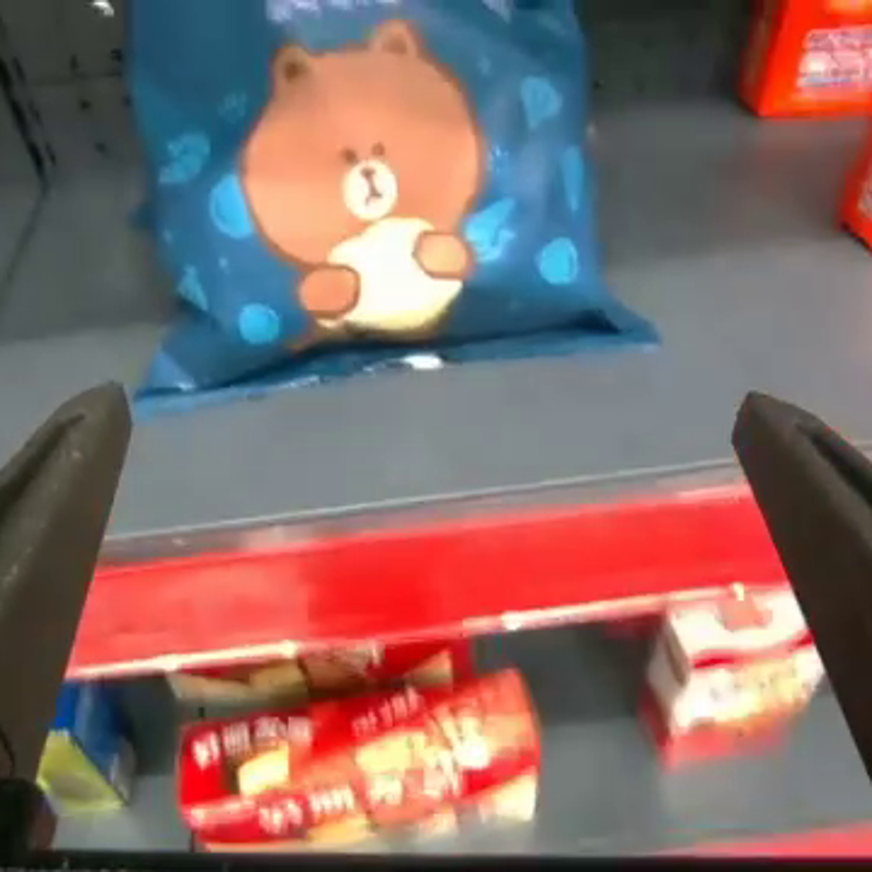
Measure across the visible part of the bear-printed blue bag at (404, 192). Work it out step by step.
Real span: about 16.3 cm
Edge pixels: (151, 202), (591, 185)
Span in the image = sqrt((591 - 151)^2 + (202 - 185)^2) = 440 px
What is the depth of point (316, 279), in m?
0.286
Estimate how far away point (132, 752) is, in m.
0.624
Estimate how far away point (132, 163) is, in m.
0.475
